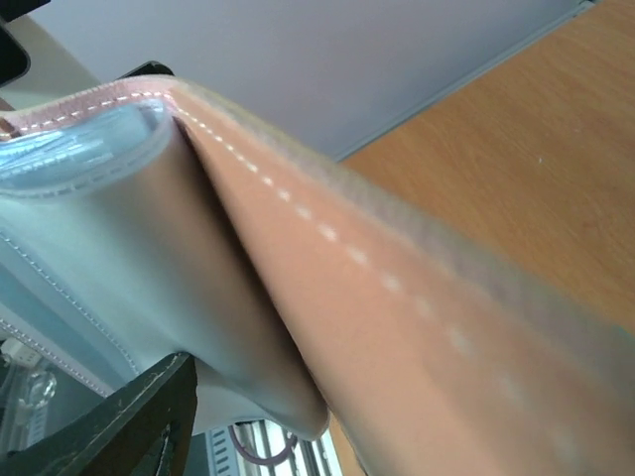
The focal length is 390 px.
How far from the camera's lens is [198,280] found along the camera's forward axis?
9.0cm

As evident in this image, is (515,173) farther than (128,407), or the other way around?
(515,173)

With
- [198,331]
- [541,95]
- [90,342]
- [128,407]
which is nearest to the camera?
[128,407]

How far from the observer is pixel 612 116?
1.614 feet

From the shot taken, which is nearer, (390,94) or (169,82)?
(169,82)

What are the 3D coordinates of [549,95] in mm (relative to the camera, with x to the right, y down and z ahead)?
(335, -199, 551)

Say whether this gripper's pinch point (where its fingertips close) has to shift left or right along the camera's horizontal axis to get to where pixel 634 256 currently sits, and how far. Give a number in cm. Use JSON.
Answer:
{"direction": "right", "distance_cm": 33.4}

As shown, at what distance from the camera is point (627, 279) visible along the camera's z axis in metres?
0.40

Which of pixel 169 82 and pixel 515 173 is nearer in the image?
pixel 169 82

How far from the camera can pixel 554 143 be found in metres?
0.51

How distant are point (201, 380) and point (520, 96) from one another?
0.62 meters

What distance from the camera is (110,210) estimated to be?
7.9 centimetres

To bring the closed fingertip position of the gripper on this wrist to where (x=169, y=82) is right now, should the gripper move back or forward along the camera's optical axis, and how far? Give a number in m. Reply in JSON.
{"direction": "back", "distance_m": 0.018}

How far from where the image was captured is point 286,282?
8.4cm

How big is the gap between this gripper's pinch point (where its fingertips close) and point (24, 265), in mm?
79

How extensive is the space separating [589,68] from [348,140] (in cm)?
37.8

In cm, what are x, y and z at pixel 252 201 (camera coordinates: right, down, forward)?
(-1.2, -0.7, 7.8)

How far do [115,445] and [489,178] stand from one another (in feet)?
1.80

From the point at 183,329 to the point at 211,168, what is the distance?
41mm

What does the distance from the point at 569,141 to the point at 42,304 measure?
0.58 m

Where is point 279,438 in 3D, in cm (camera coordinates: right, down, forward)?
(-4.3, 25.0, 47.6)

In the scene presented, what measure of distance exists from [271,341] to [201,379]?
23 mm

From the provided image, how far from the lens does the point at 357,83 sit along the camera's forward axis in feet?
2.14

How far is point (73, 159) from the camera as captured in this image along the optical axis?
3.00 inches

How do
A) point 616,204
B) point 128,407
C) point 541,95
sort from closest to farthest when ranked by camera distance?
point 128,407 < point 616,204 < point 541,95

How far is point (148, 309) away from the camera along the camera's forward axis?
3.71 inches

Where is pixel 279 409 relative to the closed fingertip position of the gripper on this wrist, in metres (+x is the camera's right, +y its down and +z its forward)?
(-0.011, 0.015, 0.015)
